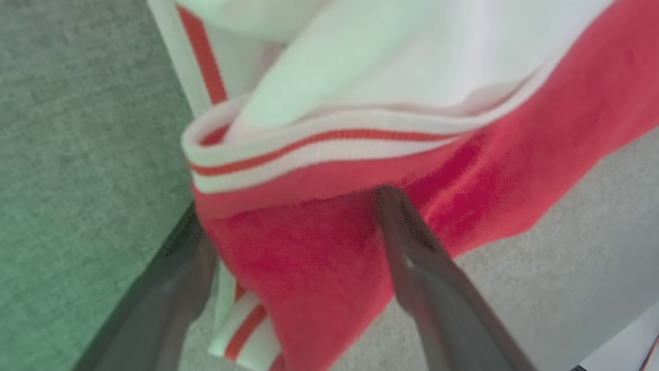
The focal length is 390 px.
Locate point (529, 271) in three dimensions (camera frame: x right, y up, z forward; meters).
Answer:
(0.076, -0.032, 0.159)

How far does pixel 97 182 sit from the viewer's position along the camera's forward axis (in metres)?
0.083

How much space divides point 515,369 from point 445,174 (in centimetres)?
6.0

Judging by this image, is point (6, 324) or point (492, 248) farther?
point (492, 248)

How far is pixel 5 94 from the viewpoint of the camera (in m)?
0.071

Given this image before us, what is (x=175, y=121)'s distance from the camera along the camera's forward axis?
8.3 centimetres

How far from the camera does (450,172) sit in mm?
113

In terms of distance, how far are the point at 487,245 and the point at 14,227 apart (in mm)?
138

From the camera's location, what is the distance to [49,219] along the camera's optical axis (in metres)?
0.083

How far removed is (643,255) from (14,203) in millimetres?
246

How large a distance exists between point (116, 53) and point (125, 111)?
1.2 centimetres

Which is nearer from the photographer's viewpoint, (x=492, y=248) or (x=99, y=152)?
(x=99, y=152)

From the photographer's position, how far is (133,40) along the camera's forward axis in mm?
75

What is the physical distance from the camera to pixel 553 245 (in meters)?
0.159

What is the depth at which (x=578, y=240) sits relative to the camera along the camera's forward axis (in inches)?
6.51

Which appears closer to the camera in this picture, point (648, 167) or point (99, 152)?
point (99, 152)

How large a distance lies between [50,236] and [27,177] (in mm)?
14

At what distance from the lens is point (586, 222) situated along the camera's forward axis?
163 millimetres

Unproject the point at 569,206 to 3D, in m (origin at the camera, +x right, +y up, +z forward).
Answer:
(0.090, -0.008, 0.153)

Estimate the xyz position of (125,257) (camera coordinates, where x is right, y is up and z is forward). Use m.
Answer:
(-0.048, -0.017, 0.092)
